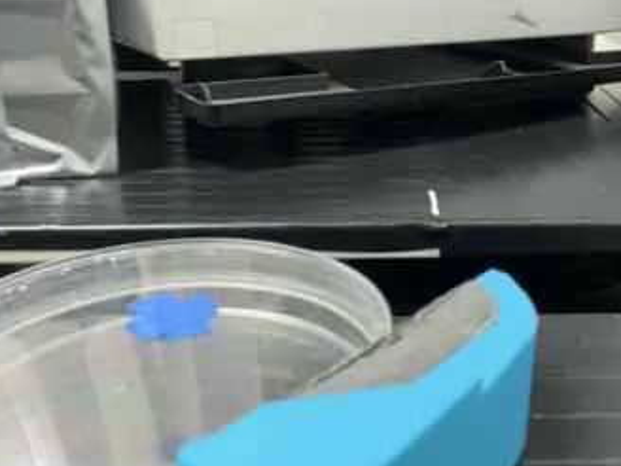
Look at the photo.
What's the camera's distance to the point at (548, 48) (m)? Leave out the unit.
0.483
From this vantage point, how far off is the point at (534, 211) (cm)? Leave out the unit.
30.1
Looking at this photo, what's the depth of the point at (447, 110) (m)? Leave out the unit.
0.437
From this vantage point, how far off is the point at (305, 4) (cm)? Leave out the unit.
38.8
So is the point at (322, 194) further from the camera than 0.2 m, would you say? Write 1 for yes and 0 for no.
1
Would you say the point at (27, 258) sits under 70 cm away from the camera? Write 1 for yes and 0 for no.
1
